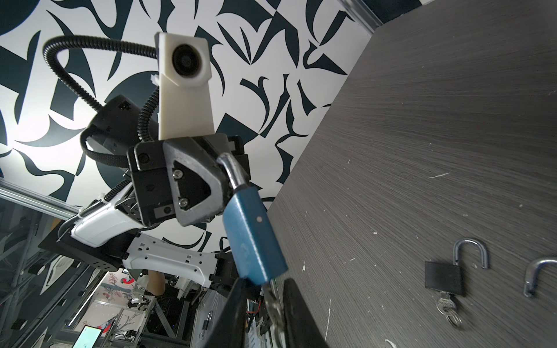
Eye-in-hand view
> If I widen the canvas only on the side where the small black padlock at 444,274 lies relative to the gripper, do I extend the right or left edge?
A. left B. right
B. right
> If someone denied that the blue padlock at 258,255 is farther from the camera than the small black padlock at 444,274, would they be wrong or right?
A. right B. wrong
A. right
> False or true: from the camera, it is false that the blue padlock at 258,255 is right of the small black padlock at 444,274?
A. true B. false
A. true
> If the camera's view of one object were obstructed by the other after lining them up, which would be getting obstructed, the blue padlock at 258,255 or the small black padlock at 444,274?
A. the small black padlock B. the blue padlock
A. the small black padlock
